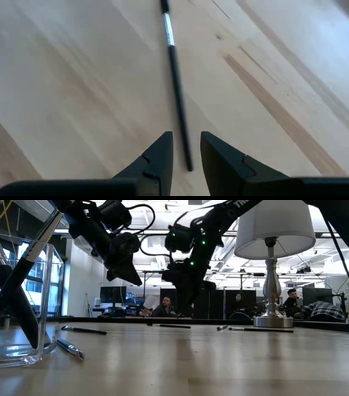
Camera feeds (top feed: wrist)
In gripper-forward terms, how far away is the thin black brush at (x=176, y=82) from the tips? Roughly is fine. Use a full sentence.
Looking down the gripper's axis, the fingertips are behind the thin black brush at (x=176, y=82) by 6 centimetres.
